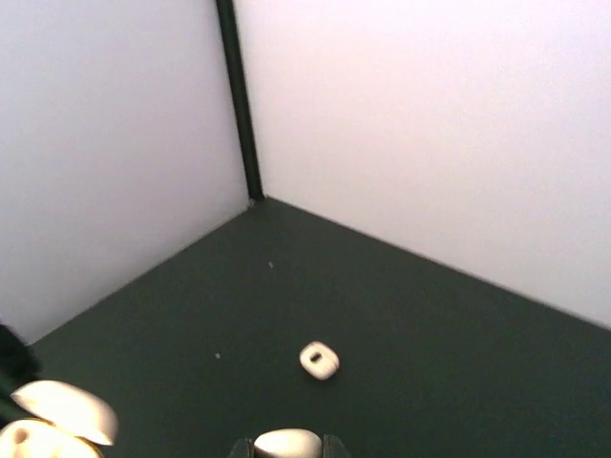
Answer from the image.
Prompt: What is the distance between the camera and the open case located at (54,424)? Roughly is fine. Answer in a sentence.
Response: The camera is 192 mm from the open case located at (54,424).

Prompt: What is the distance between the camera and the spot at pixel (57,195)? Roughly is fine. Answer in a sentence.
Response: The camera is 694 mm from the spot at pixel (57,195).

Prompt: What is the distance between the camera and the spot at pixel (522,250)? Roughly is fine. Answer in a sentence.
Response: The camera is 675 mm from the spot at pixel (522,250).

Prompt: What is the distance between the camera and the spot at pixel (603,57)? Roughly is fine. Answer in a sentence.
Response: The camera is 493 mm from the spot at pixel (603,57).

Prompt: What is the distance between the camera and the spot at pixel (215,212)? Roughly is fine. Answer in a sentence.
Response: The camera is 994 mm from the spot at pixel (215,212).

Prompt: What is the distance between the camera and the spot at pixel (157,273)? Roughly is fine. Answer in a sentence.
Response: The camera is 818 mm from the spot at pixel (157,273).

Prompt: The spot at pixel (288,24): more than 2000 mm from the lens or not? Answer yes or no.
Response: No

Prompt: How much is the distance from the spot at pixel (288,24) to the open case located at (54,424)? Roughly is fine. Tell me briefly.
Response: 744 mm or so.

